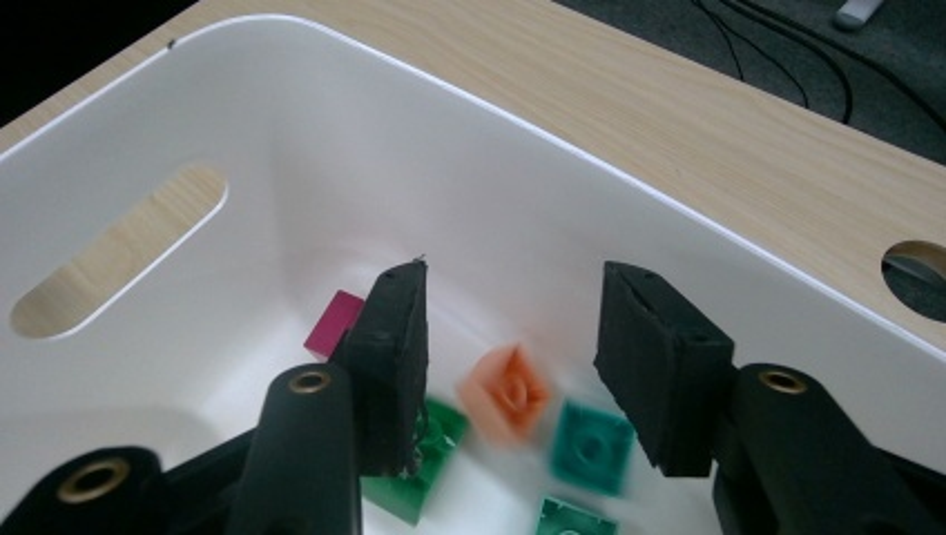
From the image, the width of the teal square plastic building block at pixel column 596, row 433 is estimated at 3 cm.
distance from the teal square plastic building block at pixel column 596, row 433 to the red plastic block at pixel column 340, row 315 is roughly 13 cm
